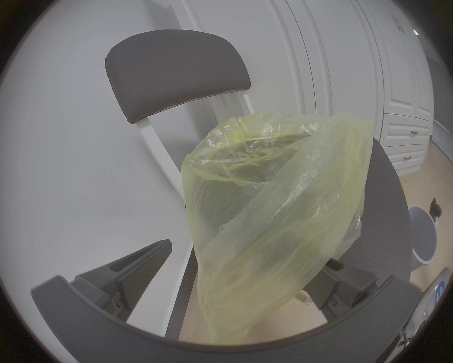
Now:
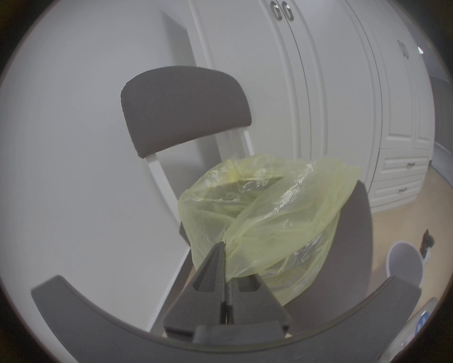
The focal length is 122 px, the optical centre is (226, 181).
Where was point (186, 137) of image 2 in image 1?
[181, 96]
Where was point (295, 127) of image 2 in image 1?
[297, 88]
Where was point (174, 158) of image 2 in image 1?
[169, 134]
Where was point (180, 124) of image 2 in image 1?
[174, 82]
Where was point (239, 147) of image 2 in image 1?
[239, 114]
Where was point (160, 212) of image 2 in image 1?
[160, 193]
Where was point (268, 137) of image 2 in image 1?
[269, 101]
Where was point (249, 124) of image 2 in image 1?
[248, 87]
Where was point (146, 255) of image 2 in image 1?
[151, 241]
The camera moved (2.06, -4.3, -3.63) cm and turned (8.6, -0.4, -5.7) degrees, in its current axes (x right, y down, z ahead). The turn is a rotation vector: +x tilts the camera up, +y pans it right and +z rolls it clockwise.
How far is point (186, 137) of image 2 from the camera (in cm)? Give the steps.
Match in image 1: (181, 96)
Lens distortion: too large to triangulate
Depth by eye ≈ 26.4 cm
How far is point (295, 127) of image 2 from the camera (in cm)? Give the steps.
Match in image 1: (297, 88)
Lens distortion: too large to triangulate
Depth by eye ≈ 41.3 cm
